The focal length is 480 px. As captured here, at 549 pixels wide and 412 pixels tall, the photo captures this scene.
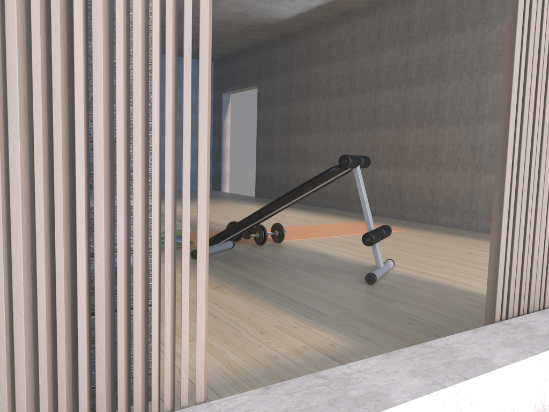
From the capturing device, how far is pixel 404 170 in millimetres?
5859

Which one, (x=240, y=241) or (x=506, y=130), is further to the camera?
(x=240, y=241)

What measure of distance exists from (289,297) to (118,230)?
1.77 metres

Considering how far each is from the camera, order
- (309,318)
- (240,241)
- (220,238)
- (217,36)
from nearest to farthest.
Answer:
(309,318) → (220,238) → (240,241) → (217,36)

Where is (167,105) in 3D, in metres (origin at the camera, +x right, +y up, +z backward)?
(-0.18, 0.17, -0.80)

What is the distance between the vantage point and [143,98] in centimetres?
80

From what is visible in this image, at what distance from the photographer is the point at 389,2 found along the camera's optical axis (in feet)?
19.6

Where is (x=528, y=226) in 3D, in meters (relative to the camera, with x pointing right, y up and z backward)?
(0.77, -0.06, -1.44)

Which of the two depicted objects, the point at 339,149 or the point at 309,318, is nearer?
the point at 309,318

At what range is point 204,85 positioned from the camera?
0.83 metres

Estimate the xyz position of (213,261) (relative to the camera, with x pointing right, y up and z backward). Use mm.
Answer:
(-418, -381, -3263)

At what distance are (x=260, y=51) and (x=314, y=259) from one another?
6.15 meters

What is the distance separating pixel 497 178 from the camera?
1.40m

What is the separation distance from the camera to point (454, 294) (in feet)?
8.55

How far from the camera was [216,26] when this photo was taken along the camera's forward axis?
7.46 m

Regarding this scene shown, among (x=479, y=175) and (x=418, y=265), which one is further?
(x=479, y=175)

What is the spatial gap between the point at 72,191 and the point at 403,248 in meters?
3.50

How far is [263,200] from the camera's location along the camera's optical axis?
8.22 meters

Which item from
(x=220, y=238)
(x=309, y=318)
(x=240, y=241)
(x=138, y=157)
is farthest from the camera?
(x=240, y=241)

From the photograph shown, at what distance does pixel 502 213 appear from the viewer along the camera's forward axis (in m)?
1.37

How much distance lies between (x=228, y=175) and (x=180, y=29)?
11.1 ft

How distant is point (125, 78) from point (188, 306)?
41cm

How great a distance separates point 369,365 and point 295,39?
733 cm
